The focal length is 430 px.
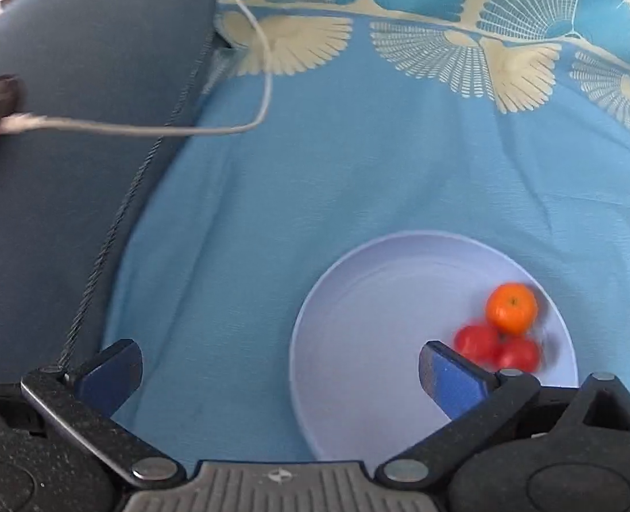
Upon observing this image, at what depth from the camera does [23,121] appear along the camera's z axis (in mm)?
172

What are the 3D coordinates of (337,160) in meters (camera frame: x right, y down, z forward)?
(0.021, -0.085, 0.378)

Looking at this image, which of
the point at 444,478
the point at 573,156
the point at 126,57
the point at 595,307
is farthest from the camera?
the point at 573,156

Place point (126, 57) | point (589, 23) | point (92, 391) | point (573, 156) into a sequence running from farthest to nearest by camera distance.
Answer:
1. point (589, 23)
2. point (573, 156)
3. point (126, 57)
4. point (92, 391)

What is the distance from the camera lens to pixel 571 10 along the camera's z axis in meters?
0.456

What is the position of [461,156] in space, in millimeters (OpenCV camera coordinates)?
(141, -94, 386)

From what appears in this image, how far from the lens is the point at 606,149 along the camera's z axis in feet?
1.341

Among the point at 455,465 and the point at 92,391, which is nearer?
the point at 455,465

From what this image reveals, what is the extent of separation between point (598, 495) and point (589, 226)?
1.250ft

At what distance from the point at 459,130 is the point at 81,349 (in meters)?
0.385

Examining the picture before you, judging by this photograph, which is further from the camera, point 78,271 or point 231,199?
point 231,199

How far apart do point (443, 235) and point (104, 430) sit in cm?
27.7

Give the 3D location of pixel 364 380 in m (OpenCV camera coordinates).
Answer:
(0.032, 0.079, 0.264)

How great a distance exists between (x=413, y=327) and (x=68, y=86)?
0.283 metres

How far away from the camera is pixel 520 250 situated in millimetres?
335

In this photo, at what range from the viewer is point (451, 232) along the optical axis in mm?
341

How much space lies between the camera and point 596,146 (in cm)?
41.1

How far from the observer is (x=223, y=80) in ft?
1.452

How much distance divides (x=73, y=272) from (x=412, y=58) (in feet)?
1.444

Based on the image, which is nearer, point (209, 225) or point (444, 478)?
point (444, 478)

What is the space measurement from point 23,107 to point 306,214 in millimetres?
225

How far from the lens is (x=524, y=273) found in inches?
11.46

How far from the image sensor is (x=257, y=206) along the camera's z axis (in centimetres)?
34.5
